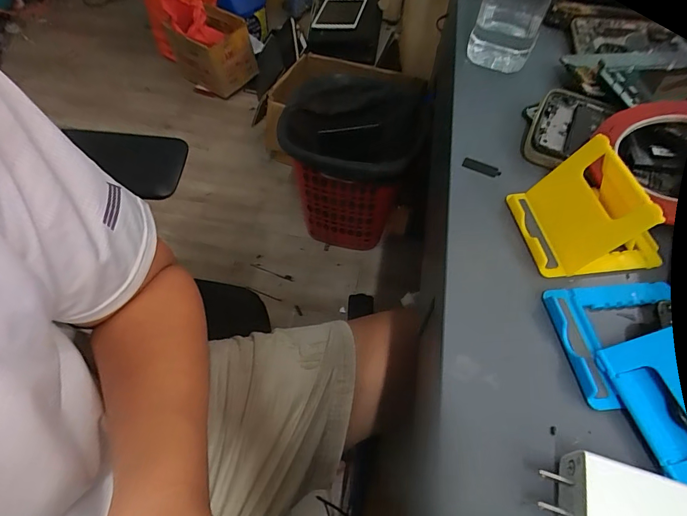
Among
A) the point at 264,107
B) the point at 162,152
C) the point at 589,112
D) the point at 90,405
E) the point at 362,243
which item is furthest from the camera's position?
the point at 264,107

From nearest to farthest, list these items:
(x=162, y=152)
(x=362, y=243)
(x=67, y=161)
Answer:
(x=67, y=161) < (x=162, y=152) < (x=362, y=243)

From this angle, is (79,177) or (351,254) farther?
(351,254)

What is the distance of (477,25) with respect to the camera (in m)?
0.348

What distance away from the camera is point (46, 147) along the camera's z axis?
0.738ft

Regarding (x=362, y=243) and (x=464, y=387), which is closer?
(x=464, y=387)

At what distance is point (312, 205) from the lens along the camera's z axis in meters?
1.000

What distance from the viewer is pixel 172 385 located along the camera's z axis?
9.89 inches

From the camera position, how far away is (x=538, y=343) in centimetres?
22.5

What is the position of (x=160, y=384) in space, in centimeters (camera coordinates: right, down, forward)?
(-11.6, 8.0, 25.0)

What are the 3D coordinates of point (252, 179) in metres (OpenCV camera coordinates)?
(-0.302, -0.258, 1.302)

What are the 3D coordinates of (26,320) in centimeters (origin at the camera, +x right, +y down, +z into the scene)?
(-16.4, 3.3, 20.4)

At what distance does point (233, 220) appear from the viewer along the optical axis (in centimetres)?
119.3

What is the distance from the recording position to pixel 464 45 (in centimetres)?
36.7

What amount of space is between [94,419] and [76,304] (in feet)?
0.278

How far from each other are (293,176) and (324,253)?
0.306 m

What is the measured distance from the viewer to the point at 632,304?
23.8 cm

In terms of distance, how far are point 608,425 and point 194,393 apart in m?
0.240

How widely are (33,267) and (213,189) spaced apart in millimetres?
1109

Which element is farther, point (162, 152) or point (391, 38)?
point (391, 38)

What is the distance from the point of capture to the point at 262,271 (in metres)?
1.095

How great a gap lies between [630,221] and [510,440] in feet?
0.450

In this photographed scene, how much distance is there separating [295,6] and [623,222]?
1863 mm
